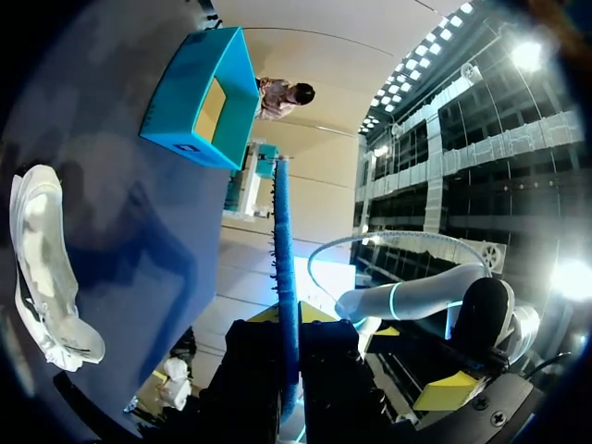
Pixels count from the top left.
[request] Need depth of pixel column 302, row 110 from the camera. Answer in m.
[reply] Around 2.256 metres.
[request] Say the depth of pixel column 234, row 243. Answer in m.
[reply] Roughly 2.196 metres.
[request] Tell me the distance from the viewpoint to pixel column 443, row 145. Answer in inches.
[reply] It's 135.5 inches away.
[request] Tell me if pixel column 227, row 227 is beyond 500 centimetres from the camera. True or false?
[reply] False.
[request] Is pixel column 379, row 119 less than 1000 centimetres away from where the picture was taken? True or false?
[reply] True.
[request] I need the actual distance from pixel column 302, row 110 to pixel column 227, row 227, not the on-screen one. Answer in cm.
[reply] ~178.2 centimetres
